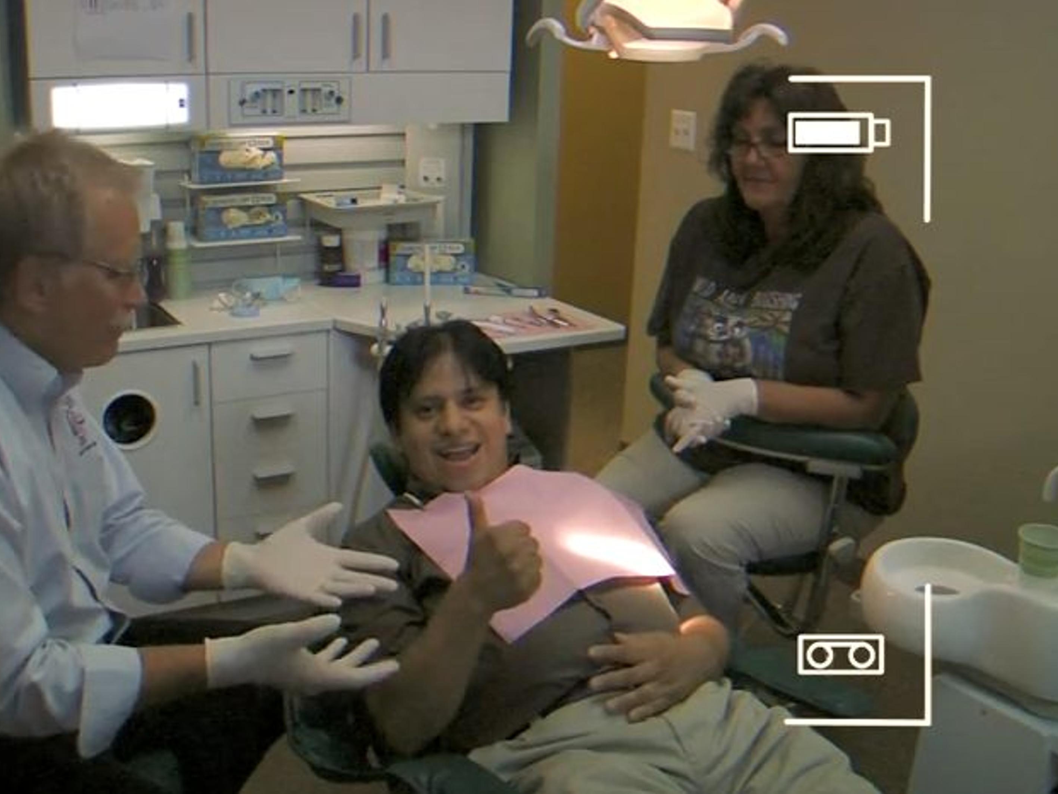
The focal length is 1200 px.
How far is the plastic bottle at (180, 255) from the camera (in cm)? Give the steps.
Edges: (176, 220), (180, 299)
Actual size ≈ 17.1 cm
Size in the image = √((180 − 176)² + (299 − 220)²) = 79 px
Distance = focal length × actual size ÷ size in the image = 1200 × 17.1 ÷ 79 = 259.7 cm
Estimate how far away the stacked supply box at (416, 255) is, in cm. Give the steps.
Edges: (388, 263), (475, 263)
Actual size ≈ 20.4 cm
Size in the image = 475 − 388 = 87 px
Distance = focal length × actual size ÷ size in the image = 1200 × 20.4 ÷ 87 = 281.4 cm
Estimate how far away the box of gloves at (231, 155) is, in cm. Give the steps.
Edges: (191, 160), (283, 159)
Actual size ≈ 19.9 cm
Size in the image = √((283 − 191)² + (160 − 159)²) = 92 px
Distance = focal length × actual size ÷ size in the image = 1200 × 19.9 ÷ 92 = 259.6 cm
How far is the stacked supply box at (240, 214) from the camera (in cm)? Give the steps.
Edges: (191, 218), (287, 213)
Actual size ≈ 20.9 cm
Size in the image = √((287 − 191)² + (218 − 213)²) = 96 px
Distance = focal length × actual size ÷ size in the image = 1200 × 20.9 ÷ 96 = 261.2 cm
